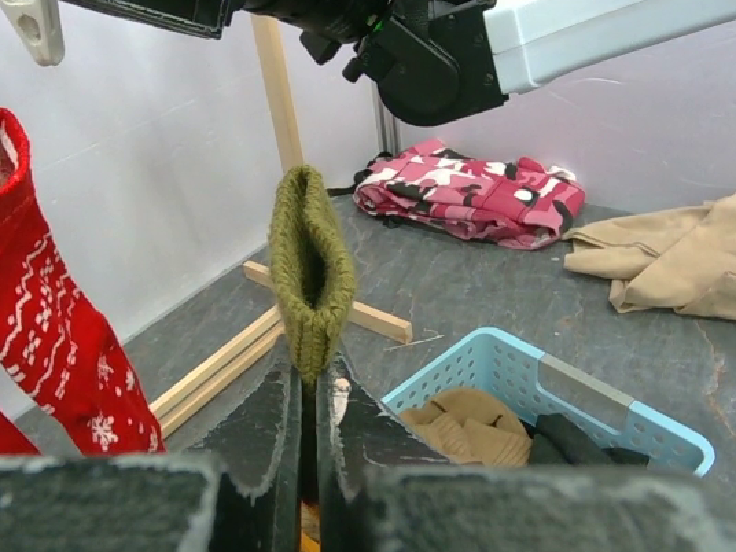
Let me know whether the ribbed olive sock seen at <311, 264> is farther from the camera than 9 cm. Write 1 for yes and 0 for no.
1

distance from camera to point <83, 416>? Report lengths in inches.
I'd estimate 9.7 in.

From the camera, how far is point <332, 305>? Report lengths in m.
Around 0.114 m.

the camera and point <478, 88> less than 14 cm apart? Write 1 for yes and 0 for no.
0

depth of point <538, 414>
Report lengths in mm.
Approximately 542 mm.

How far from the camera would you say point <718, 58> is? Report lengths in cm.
It's 72.4 cm away.

